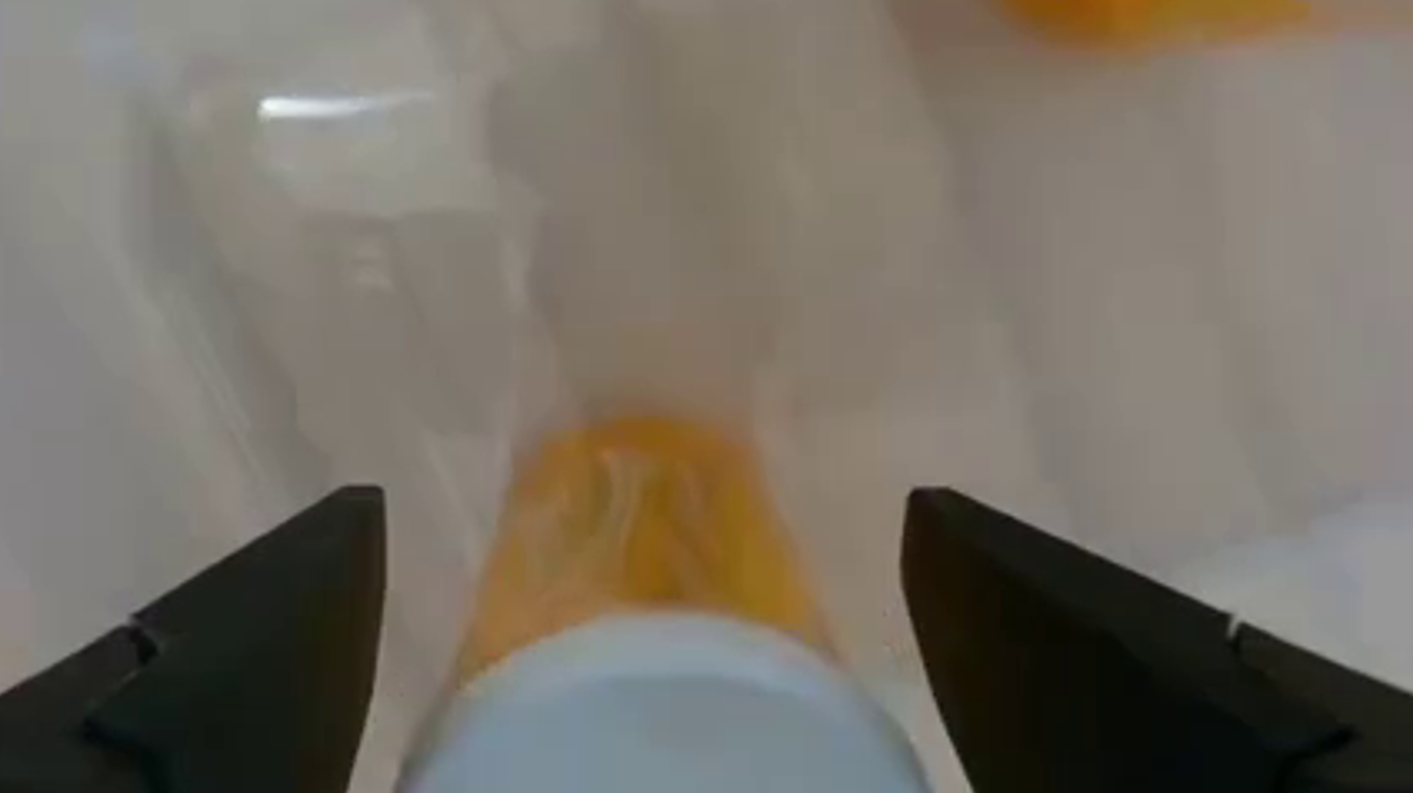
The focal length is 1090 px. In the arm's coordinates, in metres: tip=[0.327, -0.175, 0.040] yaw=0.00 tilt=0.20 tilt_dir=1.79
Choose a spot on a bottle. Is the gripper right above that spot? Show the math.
Bottle: at (661, 704)
Spot straight below the gripper: (662, 531)
Offset right in the image ≈ -0.002 m
Offset up in the image ≈ -0.005 m
Image right, in the arm's axes = (cos(yaw), sin(yaw)) = (cos(0.00), sin(0.00)) = (1.000, 0.000)
Image up, in the arm's axes = (-sin(yaw), cos(yaw)) = (0.000, 1.000)
Move = offset right * image right + offset up * image up = -0.002 * (1.000, 0.000) + (-0.005) * (0.000, 1.000) = (-0.002, -0.005) m
New position = tip + move = (0.327, -0.175) + (-0.002, -0.005) = (0.325, -0.180) m
Length of the move = sqrt((-0.002)^2 + (-0.005)^2) = 0.005 m
Lined up (within 0.02 m)? 0.005 < 0.02, so yes
